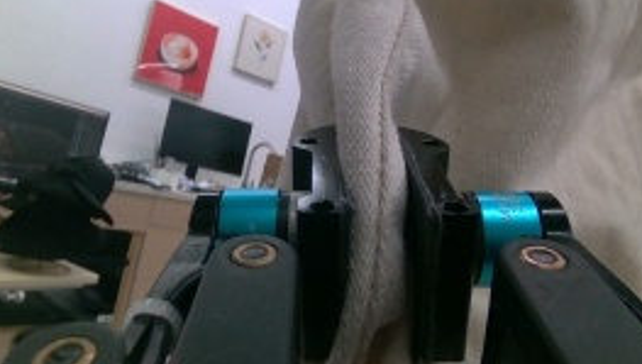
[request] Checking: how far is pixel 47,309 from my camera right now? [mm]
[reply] 2298 mm
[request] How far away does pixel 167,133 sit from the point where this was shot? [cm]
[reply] 315.5 cm
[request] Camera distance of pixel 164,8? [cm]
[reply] 321.2 cm
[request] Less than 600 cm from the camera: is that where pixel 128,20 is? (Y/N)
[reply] Y
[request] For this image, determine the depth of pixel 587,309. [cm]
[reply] 6.3 cm
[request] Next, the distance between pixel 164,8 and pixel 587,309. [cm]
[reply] 347.8 cm
